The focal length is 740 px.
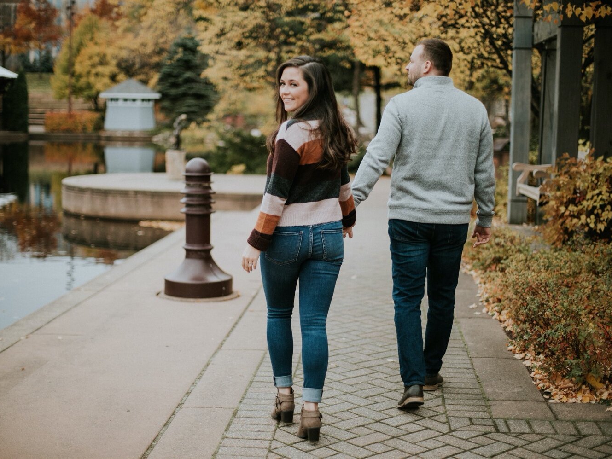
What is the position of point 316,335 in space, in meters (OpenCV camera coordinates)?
(0.05, 0.50, 3.55)

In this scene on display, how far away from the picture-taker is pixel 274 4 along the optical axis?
23.2m

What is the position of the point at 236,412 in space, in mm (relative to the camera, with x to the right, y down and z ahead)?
(-360, 954, 3882)

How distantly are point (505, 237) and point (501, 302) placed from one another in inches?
77.0

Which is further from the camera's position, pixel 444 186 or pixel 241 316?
pixel 241 316

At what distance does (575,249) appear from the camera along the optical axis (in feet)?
22.9

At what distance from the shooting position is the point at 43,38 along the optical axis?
2346 inches

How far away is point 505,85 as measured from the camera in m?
18.4

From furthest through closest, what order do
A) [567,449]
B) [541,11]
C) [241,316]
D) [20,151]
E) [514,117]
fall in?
[20,151], [514,117], [541,11], [241,316], [567,449]

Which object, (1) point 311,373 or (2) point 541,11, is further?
(2) point 541,11

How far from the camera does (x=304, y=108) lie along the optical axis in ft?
11.2

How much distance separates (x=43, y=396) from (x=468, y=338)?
284 centimetres

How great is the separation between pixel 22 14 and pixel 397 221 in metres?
57.7

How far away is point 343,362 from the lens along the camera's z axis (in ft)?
15.7

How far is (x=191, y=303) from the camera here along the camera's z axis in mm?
6541

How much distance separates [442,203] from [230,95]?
28.1 metres

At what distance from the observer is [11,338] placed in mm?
5370

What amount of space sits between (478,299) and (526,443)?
3148mm

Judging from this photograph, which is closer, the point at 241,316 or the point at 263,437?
the point at 263,437

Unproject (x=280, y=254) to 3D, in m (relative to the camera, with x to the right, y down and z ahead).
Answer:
(-0.12, 0.12, 3.48)

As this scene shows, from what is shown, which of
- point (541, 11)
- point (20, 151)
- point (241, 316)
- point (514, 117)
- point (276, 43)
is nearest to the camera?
point (241, 316)

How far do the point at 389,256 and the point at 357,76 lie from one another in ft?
57.8

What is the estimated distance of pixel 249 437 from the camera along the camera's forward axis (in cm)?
354
